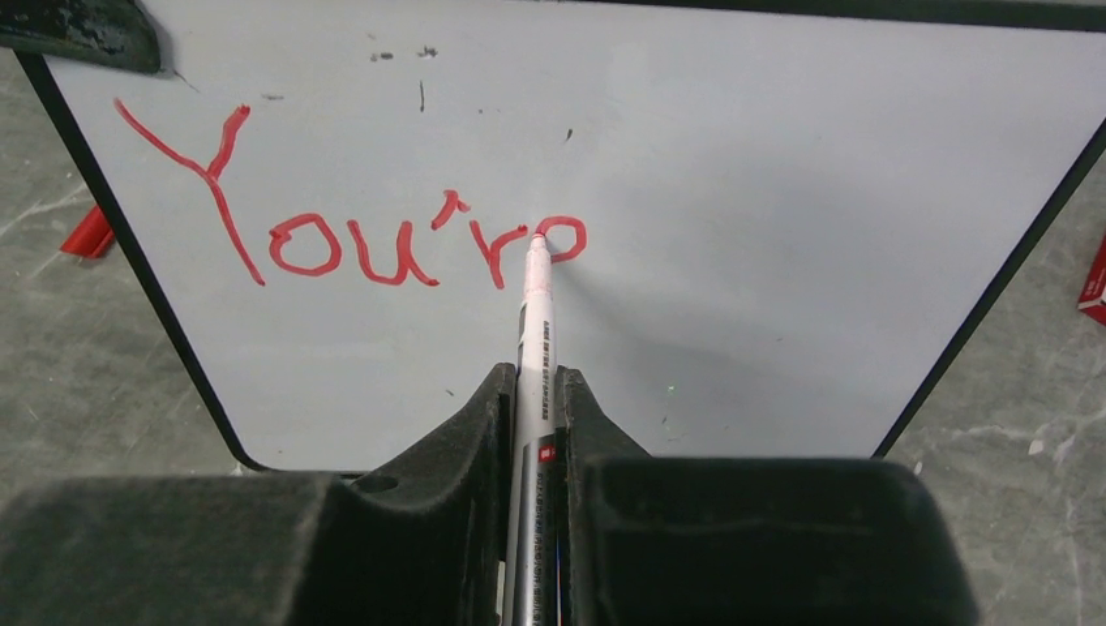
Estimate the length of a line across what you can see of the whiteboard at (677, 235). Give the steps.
True span ≈ 29.3 cm
Edges: (134, 235), (1021, 235)
Span in the image = 1021 - 134 = 887 px
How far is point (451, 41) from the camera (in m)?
0.145
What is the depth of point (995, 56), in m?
0.151
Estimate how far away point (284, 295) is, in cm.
19.7
